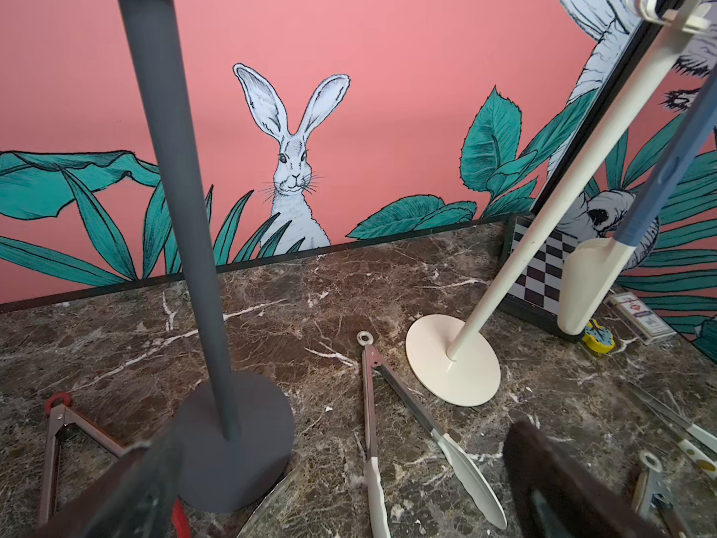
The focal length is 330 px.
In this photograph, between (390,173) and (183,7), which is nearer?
(183,7)

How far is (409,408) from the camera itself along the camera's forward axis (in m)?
0.433

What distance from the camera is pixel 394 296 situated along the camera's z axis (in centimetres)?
56.9

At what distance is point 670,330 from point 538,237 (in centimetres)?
45.6

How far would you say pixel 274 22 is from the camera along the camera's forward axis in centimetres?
38.2

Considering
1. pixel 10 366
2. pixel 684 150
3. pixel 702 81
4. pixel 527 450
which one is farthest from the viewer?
pixel 702 81

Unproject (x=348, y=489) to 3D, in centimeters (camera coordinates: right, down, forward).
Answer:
(-1.2, 22.0, 36.3)

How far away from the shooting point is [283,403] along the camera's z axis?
0.405 m

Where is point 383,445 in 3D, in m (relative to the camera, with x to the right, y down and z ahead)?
(0.028, 0.195, 0.402)

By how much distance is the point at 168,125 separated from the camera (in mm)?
135

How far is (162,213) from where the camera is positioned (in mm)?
465

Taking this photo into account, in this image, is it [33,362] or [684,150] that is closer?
[684,150]

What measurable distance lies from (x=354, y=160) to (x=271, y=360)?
0.332 meters

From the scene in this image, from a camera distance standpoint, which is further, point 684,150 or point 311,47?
point 311,47

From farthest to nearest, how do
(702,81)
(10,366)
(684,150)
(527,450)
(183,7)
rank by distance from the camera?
(702,81) → (10,366) → (183,7) → (684,150) → (527,450)

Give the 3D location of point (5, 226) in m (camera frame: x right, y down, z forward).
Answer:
(-0.444, -0.050, 0.383)

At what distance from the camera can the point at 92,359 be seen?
39.9 cm

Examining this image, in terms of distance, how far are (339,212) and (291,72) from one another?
0.249 m

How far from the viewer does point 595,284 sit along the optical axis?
31.5 cm

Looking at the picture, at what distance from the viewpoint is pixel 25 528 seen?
0.289 meters

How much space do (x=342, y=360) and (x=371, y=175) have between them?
31.2 centimetres

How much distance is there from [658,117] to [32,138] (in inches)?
39.74

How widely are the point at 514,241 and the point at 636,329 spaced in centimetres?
24.0
